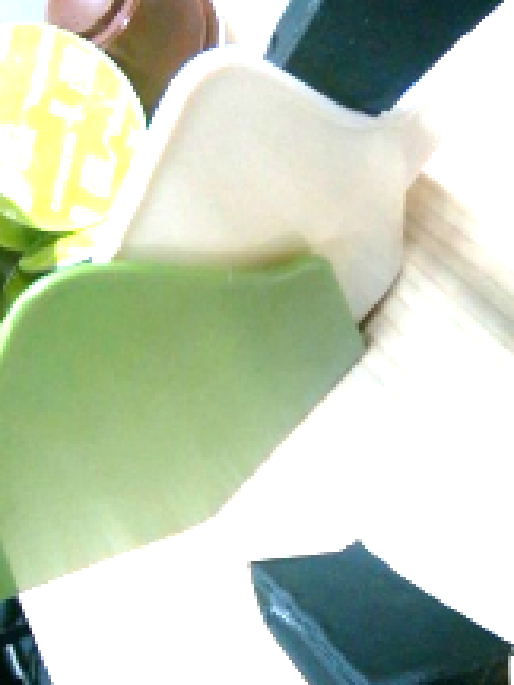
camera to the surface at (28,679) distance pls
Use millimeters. 1540
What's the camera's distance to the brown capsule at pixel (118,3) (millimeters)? 134
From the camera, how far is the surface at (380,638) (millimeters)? 64
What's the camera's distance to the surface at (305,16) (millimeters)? 68
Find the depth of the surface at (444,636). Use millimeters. 65
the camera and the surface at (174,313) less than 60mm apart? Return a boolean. false
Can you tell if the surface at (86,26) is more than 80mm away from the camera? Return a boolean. true
